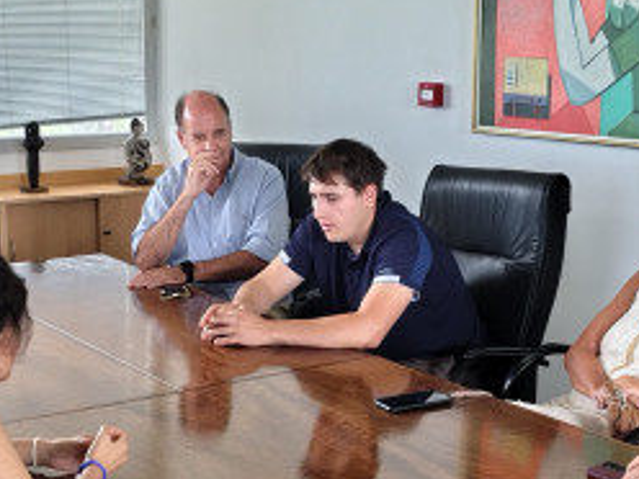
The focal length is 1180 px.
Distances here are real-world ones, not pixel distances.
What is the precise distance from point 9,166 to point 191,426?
3814mm

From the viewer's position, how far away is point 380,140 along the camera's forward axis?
4.84 metres

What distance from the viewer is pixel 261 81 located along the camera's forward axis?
5.45m

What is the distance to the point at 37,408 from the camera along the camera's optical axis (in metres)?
2.34

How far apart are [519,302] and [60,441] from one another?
1.57 metres

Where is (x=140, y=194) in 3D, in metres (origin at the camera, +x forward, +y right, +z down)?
(5.73, -0.86, -0.21)

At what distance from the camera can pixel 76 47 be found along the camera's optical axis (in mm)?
5964

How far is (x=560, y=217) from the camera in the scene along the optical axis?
322cm

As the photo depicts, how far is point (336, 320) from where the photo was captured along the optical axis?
2.83 m

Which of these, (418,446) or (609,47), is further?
(609,47)

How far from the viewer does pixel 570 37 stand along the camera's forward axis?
4.01 metres

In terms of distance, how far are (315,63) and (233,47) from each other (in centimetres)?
64

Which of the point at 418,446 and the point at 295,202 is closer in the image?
the point at 418,446

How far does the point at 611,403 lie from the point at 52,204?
3.38 metres

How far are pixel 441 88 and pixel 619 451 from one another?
8.64 feet

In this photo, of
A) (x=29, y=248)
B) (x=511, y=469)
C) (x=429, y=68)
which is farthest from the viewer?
(x=29, y=248)

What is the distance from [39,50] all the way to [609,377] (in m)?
3.86

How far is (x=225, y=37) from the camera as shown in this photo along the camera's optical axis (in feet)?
18.7

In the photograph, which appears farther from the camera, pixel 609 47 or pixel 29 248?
pixel 29 248

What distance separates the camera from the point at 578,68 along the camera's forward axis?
3.99m

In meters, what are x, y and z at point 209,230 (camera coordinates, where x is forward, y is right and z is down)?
(3.99, -0.37, -0.03)

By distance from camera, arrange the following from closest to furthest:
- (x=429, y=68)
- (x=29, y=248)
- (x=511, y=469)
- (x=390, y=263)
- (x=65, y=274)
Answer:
(x=511, y=469), (x=390, y=263), (x=65, y=274), (x=429, y=68), (x=29, y=248)

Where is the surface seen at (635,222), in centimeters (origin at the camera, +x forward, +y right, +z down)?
(386, 103, -5)
